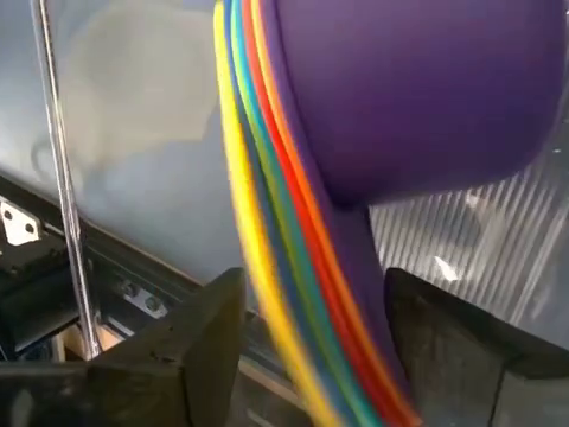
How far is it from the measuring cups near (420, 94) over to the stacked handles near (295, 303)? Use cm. 5.4 cm
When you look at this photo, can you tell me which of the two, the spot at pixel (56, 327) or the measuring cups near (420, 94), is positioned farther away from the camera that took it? the spot at pixel (56, 327)
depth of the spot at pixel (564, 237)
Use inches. 5.2 in
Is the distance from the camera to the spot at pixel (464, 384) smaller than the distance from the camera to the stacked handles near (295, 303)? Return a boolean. true
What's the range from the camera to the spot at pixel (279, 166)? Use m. 0.088 m
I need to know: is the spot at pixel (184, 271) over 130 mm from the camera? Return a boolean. true
